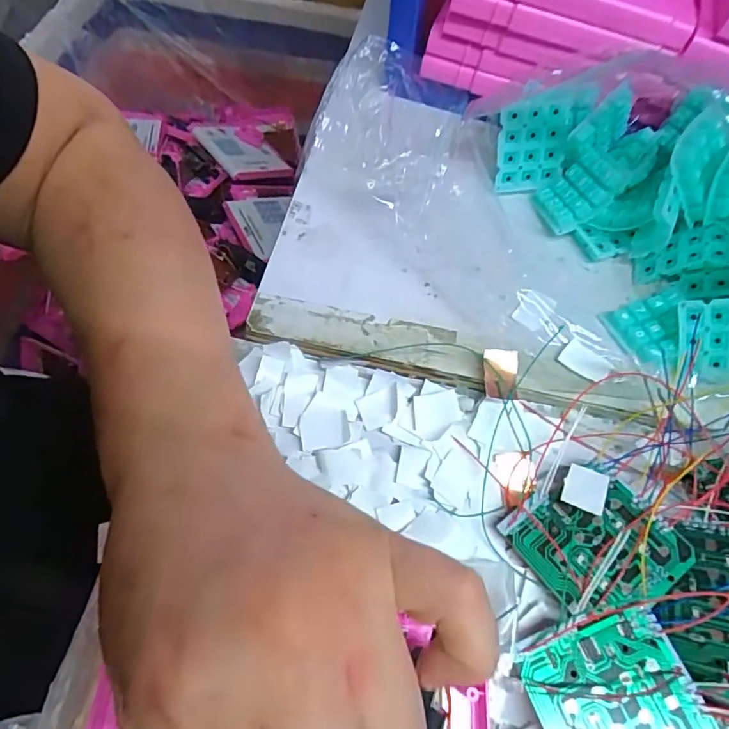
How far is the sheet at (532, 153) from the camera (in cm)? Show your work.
Opposite edges: (532, 103), (532, 191)
Real size: about 6.3 cm
Size in the image = 191 - 103 = 88 px
Focal length: about 500 px
Depth = focal length * real size / size in the image = 500 * 6.3 / 88 = 35.8 cm
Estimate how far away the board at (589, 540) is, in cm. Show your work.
Opposite edges: (554, 488), (661, 596)
Real size: about 7.9 cm
Size in the image = sqrt((661 - 554)^2 + (596 - 488)^2) = 152 px
Depth = focal length * real size / size in the image = 500 * 7.9 / 152 = 26.0 cm
